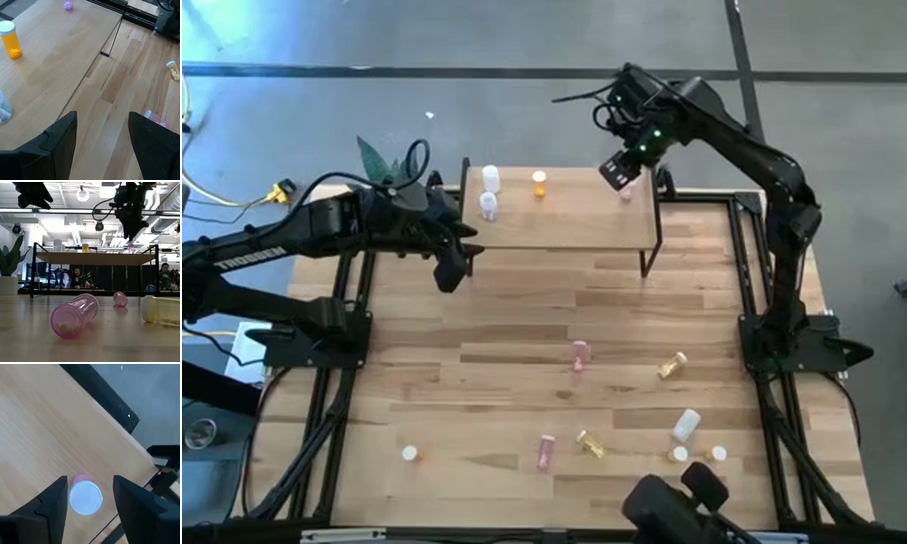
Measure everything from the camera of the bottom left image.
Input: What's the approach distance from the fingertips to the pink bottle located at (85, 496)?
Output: 1.3 centimetres
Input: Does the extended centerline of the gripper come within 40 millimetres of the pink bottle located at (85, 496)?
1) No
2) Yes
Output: 2
